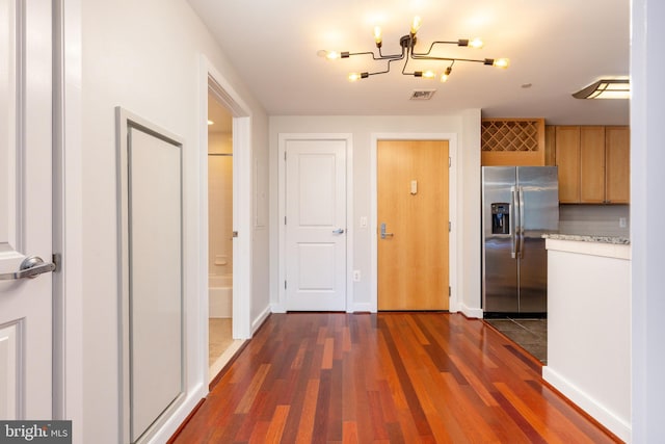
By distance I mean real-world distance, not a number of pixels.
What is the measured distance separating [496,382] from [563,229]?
10.3 ft

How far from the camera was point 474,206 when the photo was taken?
3.69 m

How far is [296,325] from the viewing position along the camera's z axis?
3.43 m

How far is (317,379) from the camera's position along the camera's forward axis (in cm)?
225

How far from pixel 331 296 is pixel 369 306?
0.47 meters

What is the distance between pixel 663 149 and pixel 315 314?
3550 mm

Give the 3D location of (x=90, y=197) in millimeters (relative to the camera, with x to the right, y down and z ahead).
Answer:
(-862, -89, 1149)

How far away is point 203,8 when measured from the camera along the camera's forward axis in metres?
1.94

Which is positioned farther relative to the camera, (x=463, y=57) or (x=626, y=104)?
(x=626, y=104)

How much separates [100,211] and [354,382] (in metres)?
1.82

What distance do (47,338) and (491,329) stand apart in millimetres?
3492

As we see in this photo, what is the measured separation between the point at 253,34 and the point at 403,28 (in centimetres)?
102

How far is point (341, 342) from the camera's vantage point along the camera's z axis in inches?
115

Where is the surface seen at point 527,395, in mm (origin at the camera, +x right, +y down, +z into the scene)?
(1228, 1093, 2029)

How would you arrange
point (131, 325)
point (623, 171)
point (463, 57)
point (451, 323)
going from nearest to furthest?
point (131, 325) < point (463, 57) < point (451, 323) < point (623, 171)

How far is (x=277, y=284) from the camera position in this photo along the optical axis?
393 centimetres

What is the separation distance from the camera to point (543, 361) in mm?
2527

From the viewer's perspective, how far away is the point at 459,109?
12.1 feet

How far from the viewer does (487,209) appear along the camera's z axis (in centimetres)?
364

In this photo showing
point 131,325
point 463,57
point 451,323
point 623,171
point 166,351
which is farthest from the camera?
point 623,171

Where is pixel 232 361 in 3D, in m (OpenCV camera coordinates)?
(-0.79, 1.10, 2.55)

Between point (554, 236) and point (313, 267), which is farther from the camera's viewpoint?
point (313, 267)

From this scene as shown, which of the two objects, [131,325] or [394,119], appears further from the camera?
[394,119]
